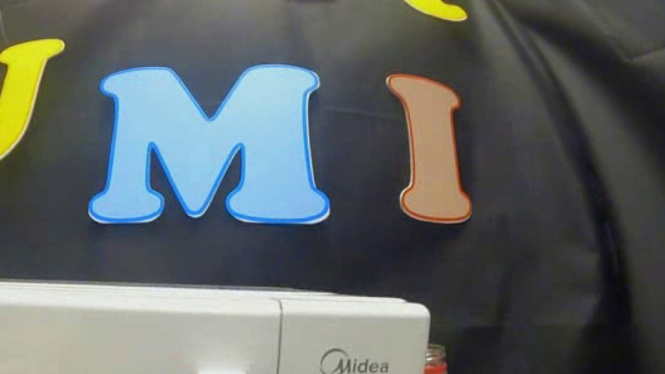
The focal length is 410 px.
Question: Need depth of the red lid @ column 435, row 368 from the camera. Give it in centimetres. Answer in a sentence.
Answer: The estimated depth of the red lid @ column 435, row 368 from the camera is 21 cm.

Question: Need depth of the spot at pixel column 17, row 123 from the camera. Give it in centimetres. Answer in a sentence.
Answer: The estimated depth of the spot at pixel column 17, row 123 from the camera is 49 cm.

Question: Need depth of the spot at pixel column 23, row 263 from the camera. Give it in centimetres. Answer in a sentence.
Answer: The estimated depth of the spot at pixel column 23, row 263 from the camera is 43 cm.

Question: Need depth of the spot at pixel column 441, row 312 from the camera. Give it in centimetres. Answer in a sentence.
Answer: The estimated depth of the spot at pixel column 441, row 312 from the camera is 60 cm.

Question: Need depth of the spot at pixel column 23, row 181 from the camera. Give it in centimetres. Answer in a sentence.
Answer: The estimated depth of the spot at pixel column 23, row 181 from the camera is 46 cm.

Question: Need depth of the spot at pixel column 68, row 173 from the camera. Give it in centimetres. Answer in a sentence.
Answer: The estimated depth of the spot at pixel column 68, row 173 from the camera is 49 cm.

